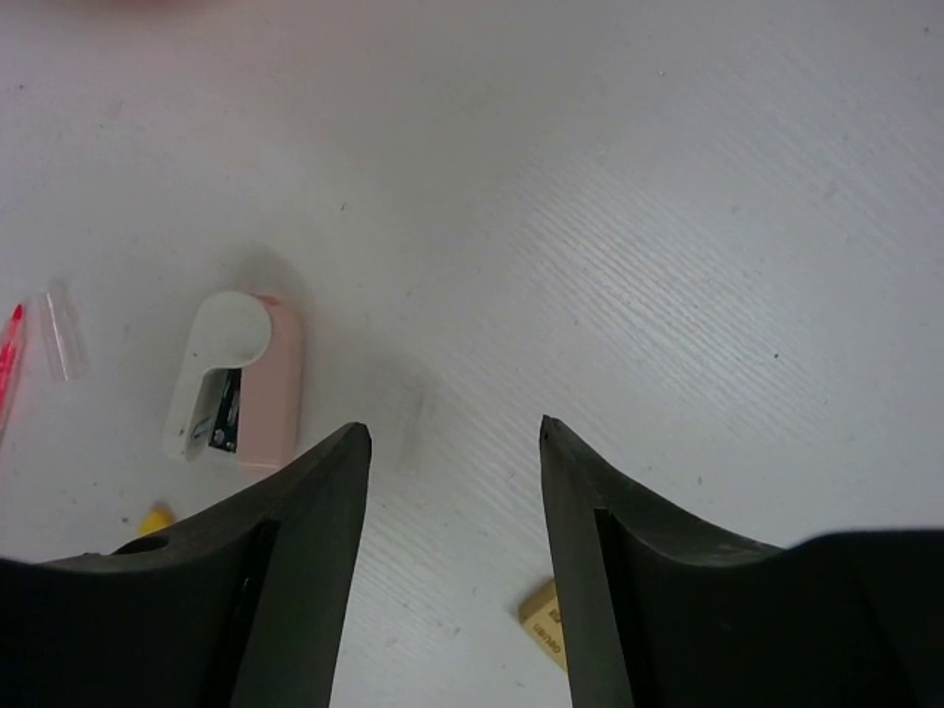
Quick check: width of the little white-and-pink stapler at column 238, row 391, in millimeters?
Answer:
Approximately 40 mm.
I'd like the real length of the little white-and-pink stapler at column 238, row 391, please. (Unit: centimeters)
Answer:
around 5.6 cm
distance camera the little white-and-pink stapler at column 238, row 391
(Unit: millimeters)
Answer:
About 200 mm.
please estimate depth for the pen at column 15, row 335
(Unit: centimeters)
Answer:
Roughly 21.4 cm.
